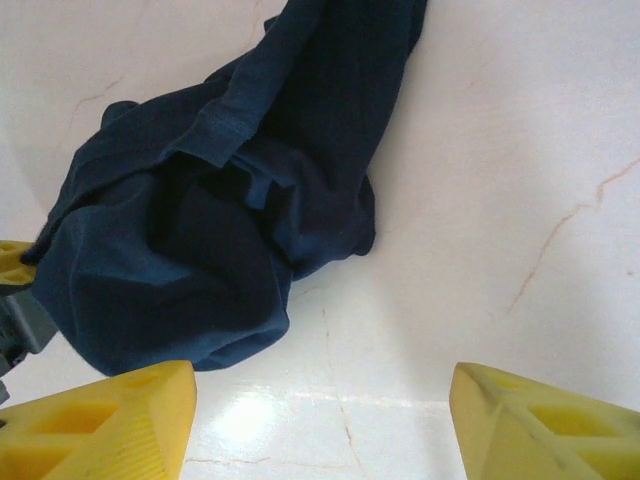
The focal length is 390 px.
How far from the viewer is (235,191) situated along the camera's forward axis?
24.5cm

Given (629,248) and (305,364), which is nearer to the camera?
(629,248)

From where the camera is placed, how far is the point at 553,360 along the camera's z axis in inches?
8.95

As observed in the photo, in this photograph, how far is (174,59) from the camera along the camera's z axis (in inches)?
12.93

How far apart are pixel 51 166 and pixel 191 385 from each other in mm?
420

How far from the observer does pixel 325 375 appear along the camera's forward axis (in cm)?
29.2

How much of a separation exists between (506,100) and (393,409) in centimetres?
21.2

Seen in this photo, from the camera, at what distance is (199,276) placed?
0.678ft

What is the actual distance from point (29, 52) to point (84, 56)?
3.55 inches

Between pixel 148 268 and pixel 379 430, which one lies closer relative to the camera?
pixel 148 268

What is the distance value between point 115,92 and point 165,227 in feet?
0.730

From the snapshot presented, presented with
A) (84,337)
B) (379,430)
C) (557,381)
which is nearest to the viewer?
(84,337)

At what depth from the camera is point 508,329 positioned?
0.775ft

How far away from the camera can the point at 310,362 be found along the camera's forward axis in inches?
11.68

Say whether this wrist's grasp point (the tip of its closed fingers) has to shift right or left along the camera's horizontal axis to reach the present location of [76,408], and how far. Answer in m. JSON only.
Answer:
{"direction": "left", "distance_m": 0.046}

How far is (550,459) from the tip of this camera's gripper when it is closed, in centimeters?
5.0

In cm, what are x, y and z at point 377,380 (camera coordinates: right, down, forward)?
(4.2, 9.8, 27.5)

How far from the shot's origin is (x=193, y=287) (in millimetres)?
204

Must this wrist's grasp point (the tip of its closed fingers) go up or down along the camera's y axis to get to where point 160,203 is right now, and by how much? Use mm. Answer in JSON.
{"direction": "up", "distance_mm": 54}

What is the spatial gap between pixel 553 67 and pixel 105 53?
36.9 cm

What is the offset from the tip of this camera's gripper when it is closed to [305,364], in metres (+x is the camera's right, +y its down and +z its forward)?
(-0.011, 0.061, 0.205)

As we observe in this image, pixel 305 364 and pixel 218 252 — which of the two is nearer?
pixel 218 252

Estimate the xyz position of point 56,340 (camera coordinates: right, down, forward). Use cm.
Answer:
(-29.2, 11.2, 43.4)

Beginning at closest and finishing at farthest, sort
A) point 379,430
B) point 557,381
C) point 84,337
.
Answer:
point 84,337, point 557,381, point 379,430

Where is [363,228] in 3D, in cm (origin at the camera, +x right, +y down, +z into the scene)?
(2.9, -0.8, 25.6)

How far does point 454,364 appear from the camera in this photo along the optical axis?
9.89 inches

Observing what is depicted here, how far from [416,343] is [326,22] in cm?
21.6
